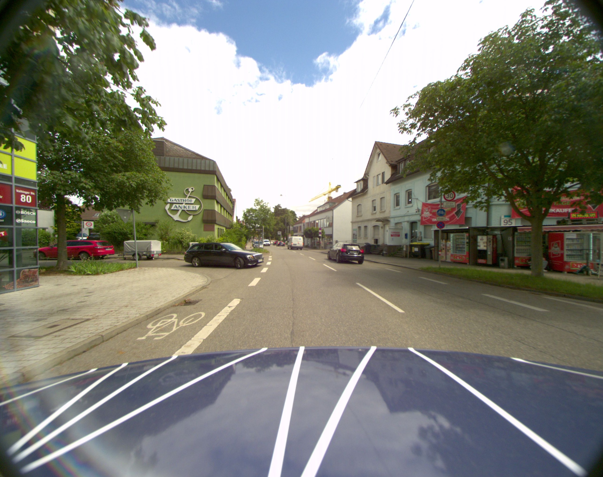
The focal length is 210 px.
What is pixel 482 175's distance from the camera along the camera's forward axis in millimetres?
8856

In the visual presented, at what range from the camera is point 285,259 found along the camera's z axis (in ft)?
56.8

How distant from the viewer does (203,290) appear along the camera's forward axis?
24.3 ft

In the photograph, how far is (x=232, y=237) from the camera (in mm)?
25677

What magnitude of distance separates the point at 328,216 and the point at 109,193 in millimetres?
30151

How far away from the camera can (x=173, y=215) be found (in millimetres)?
23757

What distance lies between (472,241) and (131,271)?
1966cm

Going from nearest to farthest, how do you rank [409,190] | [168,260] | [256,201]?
1. [168,260]
2. [409,190]
3. [256,201]

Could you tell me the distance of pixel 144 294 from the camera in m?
6.94

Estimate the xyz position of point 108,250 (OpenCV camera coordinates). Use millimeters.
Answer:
(-15315, 770, 16664)

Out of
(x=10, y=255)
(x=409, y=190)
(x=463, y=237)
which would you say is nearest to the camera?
(x=10, y=255)

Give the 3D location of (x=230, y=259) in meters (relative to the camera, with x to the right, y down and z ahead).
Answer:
(-4.00, 1.05, 11.75)

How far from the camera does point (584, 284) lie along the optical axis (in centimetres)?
840

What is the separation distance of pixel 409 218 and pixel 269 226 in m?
16.6

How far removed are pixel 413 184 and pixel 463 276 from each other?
12.4m

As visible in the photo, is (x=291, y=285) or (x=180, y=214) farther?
(x=180, y=214)

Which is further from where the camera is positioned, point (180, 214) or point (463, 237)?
point (180, 214)

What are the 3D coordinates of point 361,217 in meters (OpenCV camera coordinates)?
(8.02, -3.17, 28.70)

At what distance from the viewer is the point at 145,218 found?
76.2ft

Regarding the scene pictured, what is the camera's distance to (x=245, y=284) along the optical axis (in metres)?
8.22

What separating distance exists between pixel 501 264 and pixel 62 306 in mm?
18710

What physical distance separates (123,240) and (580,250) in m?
31.9

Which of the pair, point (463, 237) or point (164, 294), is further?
point (463, 237)
